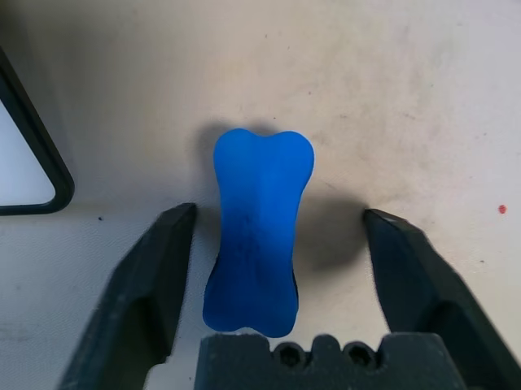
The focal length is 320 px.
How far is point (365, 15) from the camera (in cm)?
11.7
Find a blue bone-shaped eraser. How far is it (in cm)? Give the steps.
Pixel: (256, 236)
Opposite edges: (245, 326), (266, 136)
Size in pixels = sqrt((266 - 245)^2 + (326 - 136)^2) = 191 px
True size ≈ 6.8 cm
Distance from the camera = focal length * true size / size in pixels = 320 * 6.8 / 191 = 11.4 cm
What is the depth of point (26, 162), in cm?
11.6
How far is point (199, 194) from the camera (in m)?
0.13
